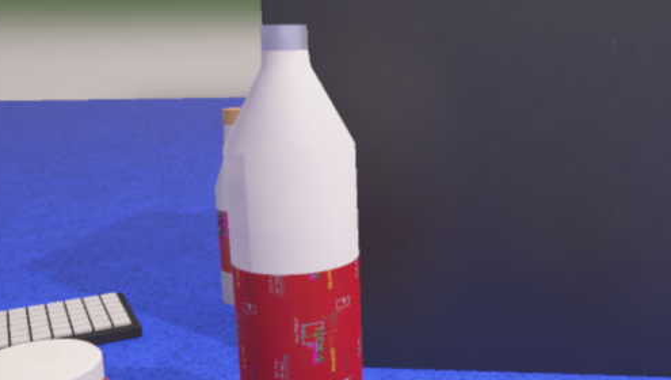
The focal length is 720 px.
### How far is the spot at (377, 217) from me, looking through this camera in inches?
25.7in

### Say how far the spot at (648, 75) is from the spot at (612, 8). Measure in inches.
2.5in

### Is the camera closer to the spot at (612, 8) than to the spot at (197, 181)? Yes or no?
yes

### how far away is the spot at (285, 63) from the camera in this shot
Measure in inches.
18.6in

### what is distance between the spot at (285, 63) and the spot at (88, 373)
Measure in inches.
8.6in

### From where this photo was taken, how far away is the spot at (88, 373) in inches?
14.7in

